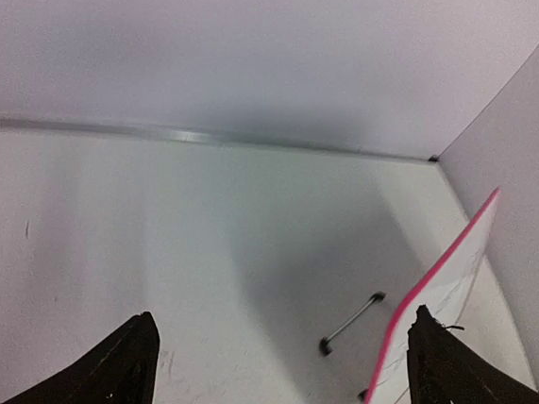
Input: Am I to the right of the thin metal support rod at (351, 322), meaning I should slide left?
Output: no
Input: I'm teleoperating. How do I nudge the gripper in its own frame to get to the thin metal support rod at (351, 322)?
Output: 9.9 cm to the right / 30.3 cm down / 23.6 cm forward
